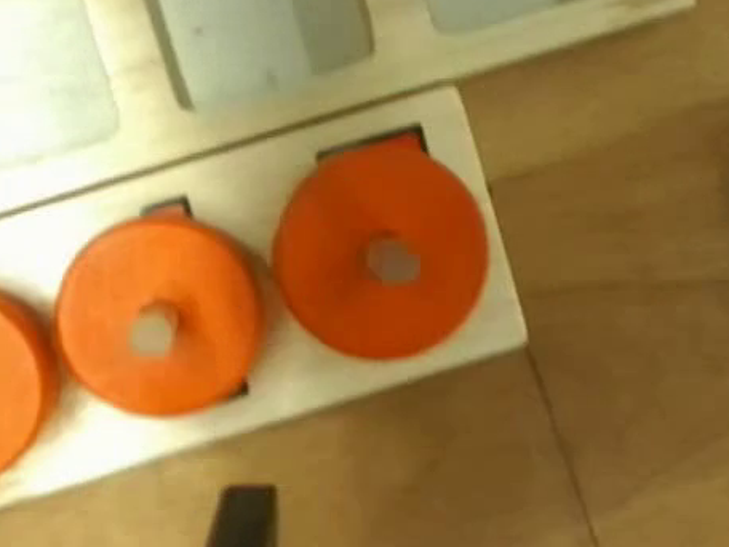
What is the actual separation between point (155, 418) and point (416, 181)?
0.064 meters

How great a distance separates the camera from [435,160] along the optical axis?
20.8 centimetres

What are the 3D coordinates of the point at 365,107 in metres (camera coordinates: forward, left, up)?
(0.228, 0.000, 0.031)

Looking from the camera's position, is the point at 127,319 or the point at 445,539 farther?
the point at 445,539

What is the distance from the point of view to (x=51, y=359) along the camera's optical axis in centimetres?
21.5

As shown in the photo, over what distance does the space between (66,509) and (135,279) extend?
0.196ft

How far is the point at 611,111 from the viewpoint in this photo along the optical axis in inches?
9.51

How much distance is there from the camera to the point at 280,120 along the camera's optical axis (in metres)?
0.229

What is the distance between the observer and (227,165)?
0.226m

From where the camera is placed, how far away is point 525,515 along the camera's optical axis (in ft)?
0.801

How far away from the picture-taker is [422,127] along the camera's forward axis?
228mm

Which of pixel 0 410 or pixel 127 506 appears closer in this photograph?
pixel 0 410

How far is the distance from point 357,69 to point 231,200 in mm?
34

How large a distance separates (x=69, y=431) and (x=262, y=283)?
0.151 ft

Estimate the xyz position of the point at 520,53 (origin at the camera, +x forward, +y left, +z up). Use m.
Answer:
(0.228, -0.030, 0.042)

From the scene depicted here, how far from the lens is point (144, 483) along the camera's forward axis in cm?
23.7

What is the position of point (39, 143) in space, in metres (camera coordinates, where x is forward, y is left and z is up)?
(0.228, 0.062, 0.025)

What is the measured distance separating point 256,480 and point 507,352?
58 millimetres

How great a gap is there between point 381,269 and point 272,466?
55 millimetres

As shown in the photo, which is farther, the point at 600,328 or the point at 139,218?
the point at 600,328

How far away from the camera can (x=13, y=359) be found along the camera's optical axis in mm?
205
